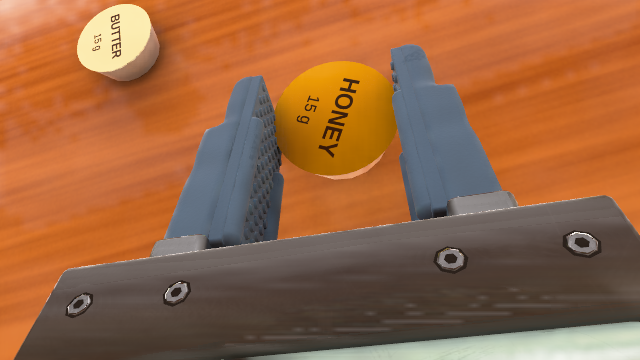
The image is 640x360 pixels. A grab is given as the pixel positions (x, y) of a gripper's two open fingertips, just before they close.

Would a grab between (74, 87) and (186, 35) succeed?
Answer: Yes

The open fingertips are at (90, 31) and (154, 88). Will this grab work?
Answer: Yes

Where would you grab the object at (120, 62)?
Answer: [[84, 90], [171, 13]]

